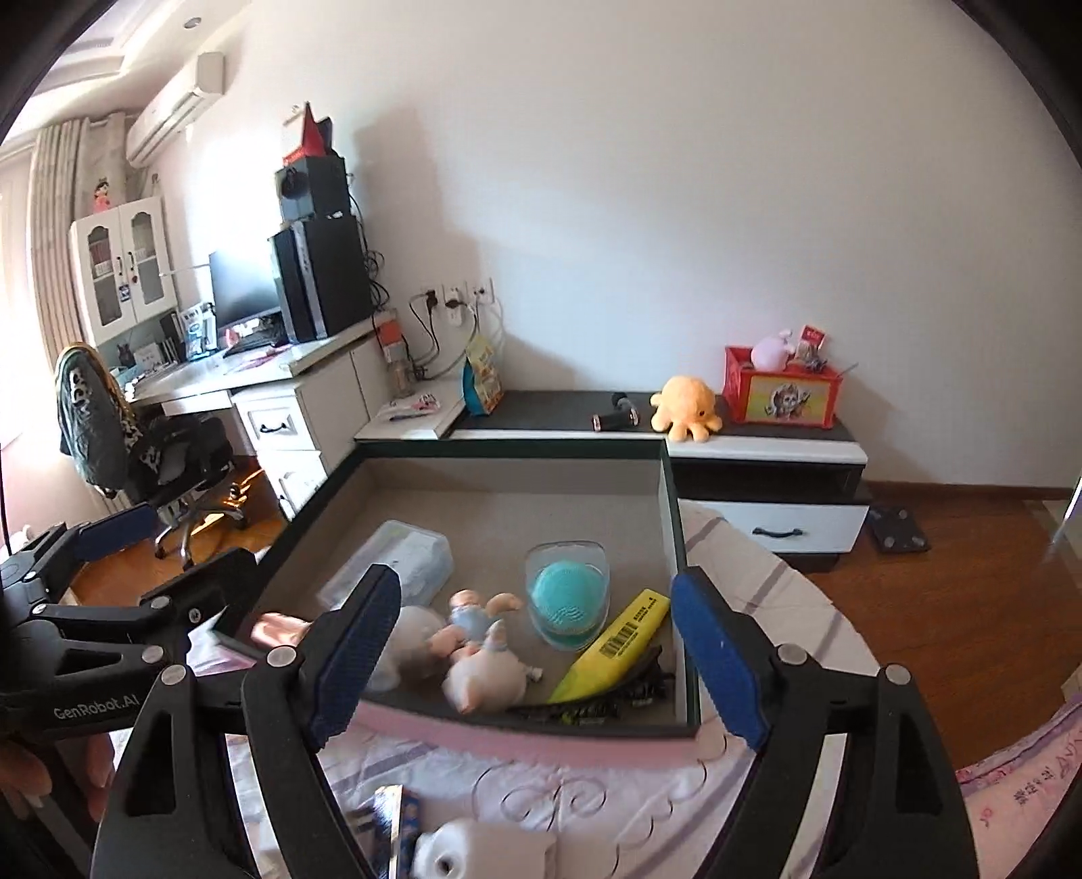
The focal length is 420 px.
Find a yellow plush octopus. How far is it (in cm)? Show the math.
Pixel: (687, 406)
Endpoints: (686, 375), (686, 441)
Span in the image = 441 - 375 = 66 px
Real span: about 17.0 cm
Distance from the camera = focal length * real span / span in the image = 420 * 17.0 / 66 = 108.2 cm
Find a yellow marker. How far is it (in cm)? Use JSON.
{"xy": [613, 643], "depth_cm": 21.4}
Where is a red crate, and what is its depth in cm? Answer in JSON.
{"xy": [782, 393], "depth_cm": 98.8}
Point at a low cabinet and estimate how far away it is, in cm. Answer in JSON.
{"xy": [765, 450], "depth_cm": 93.6}
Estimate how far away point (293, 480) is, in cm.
112.2
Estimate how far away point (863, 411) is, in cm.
112.1
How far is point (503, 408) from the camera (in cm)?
128.5
